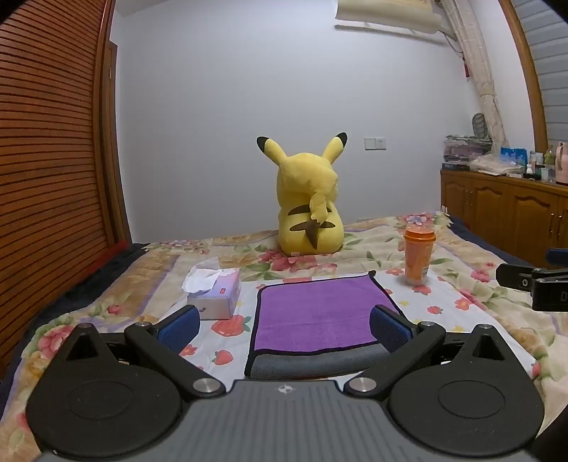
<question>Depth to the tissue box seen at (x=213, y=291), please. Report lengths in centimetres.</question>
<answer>The tissue box seen at (x=213, y=291) sits about 52.7 centimetres away.</answer>
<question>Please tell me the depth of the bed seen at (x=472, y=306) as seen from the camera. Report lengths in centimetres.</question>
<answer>Close to 46.2 centimetres.</answer>
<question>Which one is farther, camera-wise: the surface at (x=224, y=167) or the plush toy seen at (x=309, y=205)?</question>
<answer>That would be the surface at (x=224, y=167).</answer>
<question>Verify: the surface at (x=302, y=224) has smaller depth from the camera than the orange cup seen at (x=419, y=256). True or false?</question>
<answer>False</answer>
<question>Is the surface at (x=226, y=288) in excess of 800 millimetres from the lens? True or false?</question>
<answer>False</answer>
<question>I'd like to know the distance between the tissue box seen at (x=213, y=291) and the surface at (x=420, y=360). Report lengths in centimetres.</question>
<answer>It's about 50.0 centimetres.</answer>
